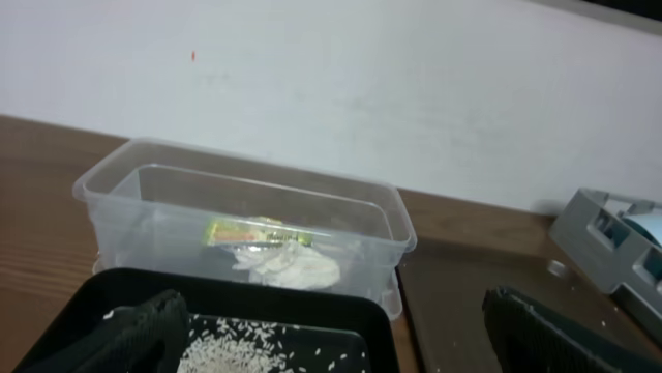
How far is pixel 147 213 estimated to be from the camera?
293 mm

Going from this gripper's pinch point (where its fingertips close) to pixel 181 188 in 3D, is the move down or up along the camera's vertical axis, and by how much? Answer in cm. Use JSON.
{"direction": "up", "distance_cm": 3.3}

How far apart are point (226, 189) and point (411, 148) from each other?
34.9cm

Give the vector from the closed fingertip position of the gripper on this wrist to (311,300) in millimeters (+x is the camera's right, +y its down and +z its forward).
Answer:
(-21, 77, 234)

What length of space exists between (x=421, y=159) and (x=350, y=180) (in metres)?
0.26

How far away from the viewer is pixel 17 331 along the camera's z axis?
0.911ft

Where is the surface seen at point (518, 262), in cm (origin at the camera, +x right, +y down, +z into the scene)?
(28.8, 11.7, 52.0)

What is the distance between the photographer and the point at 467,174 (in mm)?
654

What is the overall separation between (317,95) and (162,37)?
0.26 meters

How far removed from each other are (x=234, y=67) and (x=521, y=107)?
50.3cm

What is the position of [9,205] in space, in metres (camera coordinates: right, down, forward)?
(-0.389, 0.022, 0.399)

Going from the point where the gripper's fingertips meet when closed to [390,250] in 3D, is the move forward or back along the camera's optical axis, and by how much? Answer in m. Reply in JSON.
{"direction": "forward", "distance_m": 0.229}

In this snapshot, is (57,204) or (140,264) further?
(57,204)

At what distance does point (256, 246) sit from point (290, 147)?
1.068ft

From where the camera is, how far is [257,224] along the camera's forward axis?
0.989ft

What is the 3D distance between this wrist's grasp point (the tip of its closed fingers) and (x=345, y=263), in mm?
243

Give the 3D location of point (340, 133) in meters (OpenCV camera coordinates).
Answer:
(0.013, -0.098, 0.607)

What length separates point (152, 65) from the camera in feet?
1.79

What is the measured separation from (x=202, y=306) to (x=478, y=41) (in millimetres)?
550

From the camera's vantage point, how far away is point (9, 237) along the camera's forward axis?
35.9cm

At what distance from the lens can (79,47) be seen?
529 millimetres

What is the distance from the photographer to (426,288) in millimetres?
427

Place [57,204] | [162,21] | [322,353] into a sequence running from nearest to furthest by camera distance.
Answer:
[322,353], [57,204], [162,21]

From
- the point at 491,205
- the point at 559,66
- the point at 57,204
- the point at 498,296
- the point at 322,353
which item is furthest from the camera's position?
the point at 491,205

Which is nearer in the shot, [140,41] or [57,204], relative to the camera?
[57,204]

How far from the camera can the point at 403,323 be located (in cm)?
37.1

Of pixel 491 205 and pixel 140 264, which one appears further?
pixel 491 205
